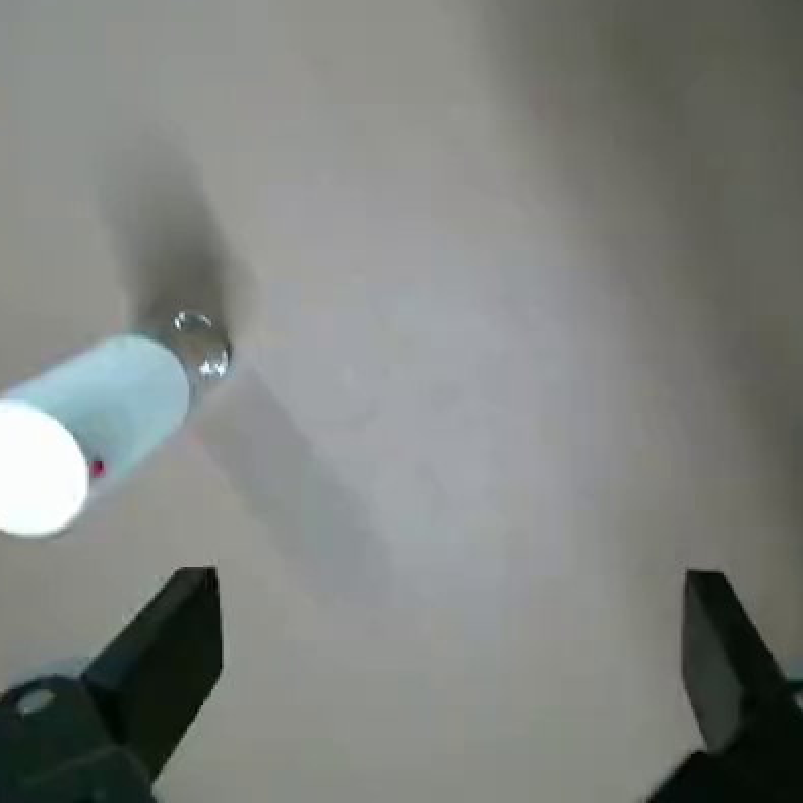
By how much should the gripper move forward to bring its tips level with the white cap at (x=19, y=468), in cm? 17.2 centimetres.
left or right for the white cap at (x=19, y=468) Left.
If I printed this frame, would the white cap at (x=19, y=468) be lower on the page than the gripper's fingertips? No.
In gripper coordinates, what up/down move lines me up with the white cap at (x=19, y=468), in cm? 3.2 centimetres down.
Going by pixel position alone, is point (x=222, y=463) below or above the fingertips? Above.
